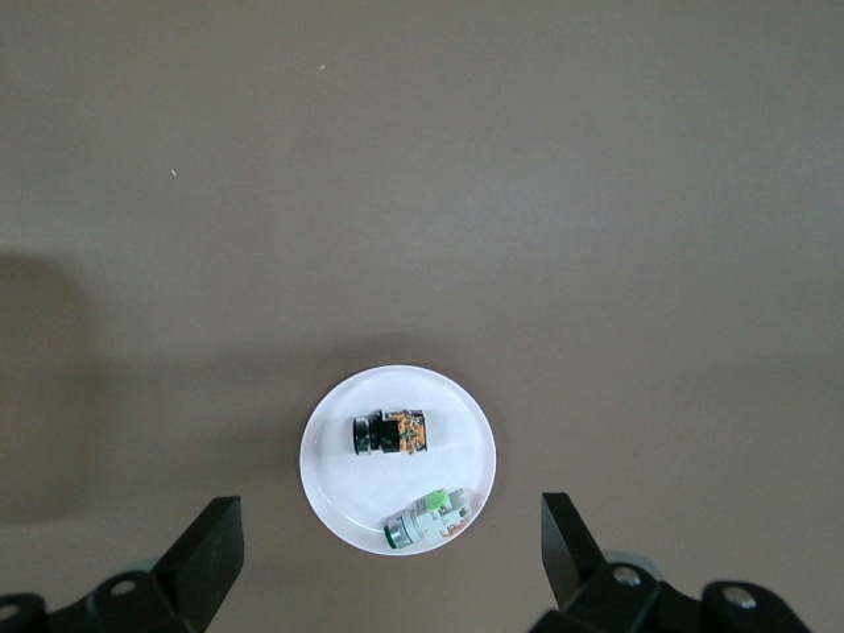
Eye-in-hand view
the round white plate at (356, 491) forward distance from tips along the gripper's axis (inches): 12.5
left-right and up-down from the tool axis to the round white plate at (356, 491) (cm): left 5.2 and down 14.6
